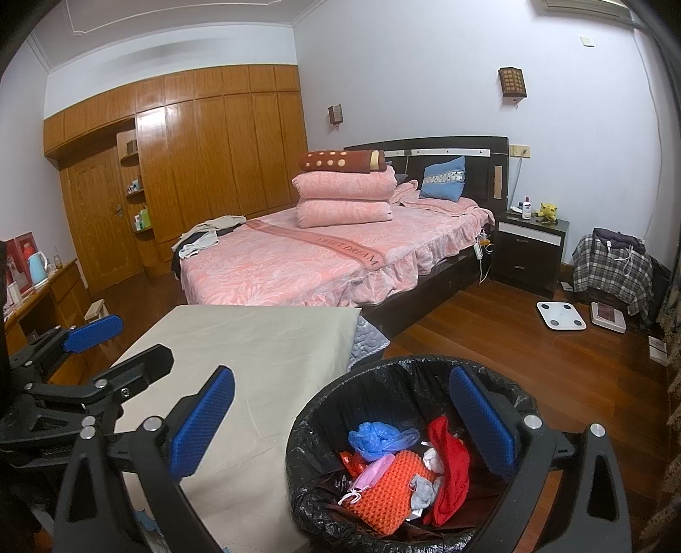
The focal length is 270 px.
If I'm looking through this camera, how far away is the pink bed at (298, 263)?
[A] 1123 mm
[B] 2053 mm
[A]
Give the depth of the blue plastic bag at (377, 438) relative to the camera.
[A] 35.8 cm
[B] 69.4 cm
[A]
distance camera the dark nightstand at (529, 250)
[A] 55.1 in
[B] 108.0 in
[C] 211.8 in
[A]
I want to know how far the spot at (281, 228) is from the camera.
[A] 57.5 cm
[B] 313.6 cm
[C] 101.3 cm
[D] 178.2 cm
[D]
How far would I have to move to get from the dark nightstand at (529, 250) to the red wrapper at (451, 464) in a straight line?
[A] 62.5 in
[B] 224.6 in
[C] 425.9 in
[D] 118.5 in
[A]
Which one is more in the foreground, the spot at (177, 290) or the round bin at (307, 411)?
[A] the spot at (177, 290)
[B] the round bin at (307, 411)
[B]
